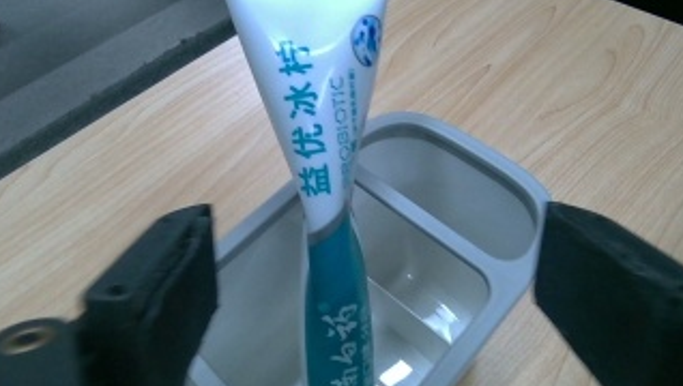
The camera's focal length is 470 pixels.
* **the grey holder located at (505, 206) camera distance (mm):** 164
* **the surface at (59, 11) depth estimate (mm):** 1566
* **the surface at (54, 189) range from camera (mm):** 309
